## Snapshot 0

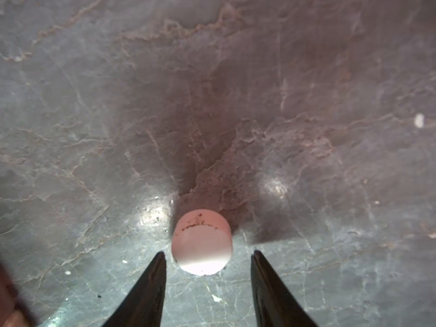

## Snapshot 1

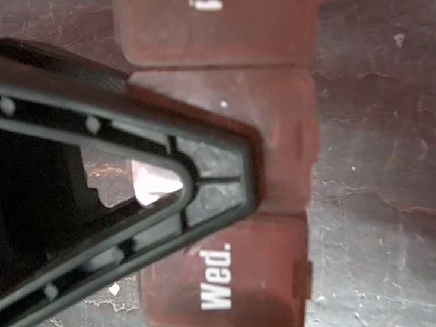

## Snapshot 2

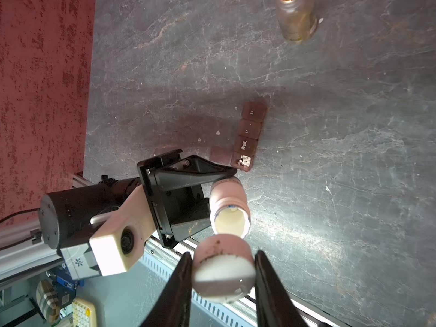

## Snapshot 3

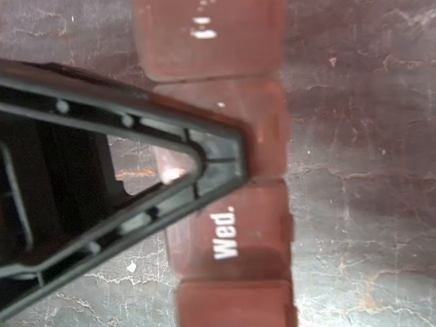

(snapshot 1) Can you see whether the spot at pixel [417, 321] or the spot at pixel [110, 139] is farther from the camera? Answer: The spot at pixel [417, 321] is the more distant one.
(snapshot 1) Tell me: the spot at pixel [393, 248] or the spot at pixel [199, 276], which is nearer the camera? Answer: The spot at pixel [199, 276], it seems.
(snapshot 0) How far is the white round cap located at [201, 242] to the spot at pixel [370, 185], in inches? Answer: Just about 3.5 inches.
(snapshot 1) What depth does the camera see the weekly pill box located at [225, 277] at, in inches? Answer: It's 3.4 inches away.
